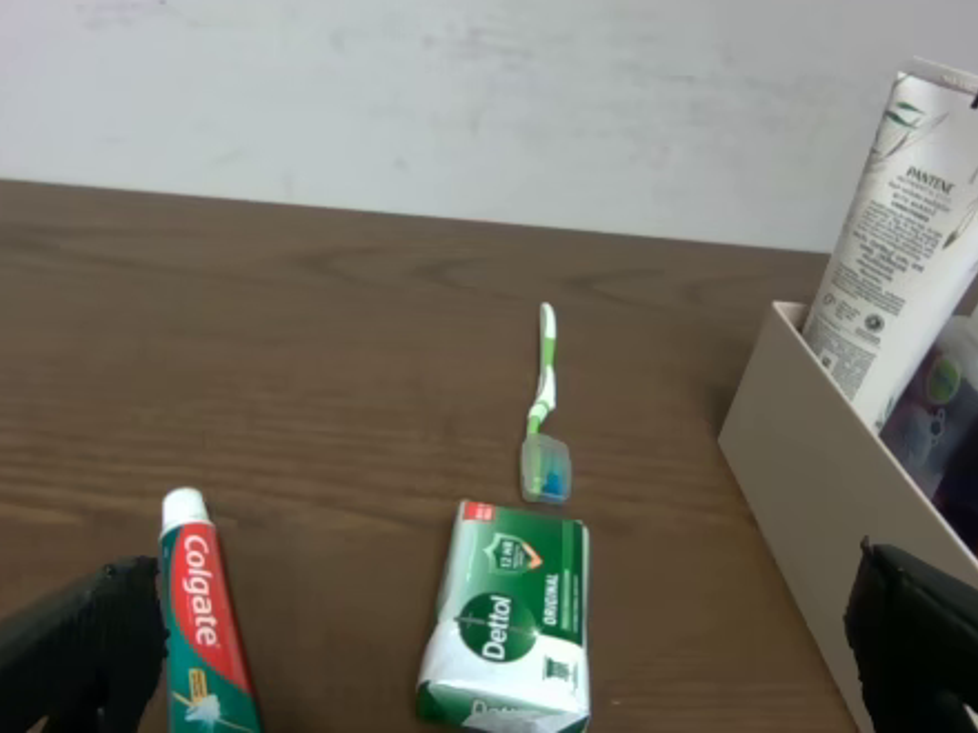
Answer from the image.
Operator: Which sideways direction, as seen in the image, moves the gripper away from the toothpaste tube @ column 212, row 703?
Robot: right
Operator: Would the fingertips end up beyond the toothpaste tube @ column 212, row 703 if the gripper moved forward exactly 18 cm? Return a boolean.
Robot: true
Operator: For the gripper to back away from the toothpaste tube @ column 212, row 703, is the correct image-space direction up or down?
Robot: up
